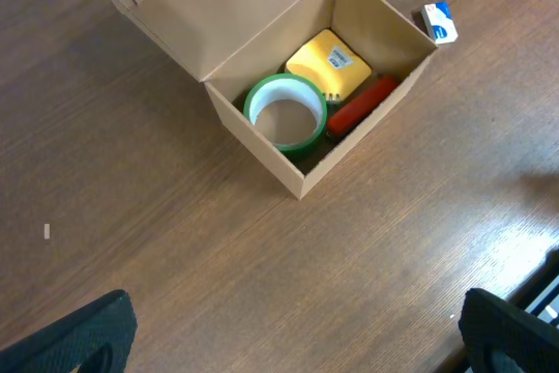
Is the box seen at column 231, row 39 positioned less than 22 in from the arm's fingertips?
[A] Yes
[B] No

A

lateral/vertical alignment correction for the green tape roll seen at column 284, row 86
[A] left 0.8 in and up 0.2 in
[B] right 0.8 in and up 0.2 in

A

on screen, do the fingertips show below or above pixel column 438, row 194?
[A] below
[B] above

A

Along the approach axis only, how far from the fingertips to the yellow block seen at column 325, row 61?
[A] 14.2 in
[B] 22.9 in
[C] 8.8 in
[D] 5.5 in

A

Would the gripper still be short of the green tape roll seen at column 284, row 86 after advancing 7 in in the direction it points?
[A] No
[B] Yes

B

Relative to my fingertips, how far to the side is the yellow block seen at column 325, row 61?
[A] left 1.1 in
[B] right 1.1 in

B

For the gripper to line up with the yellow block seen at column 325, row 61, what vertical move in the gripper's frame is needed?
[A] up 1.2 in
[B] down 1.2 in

A

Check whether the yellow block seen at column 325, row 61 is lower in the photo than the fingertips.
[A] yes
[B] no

B

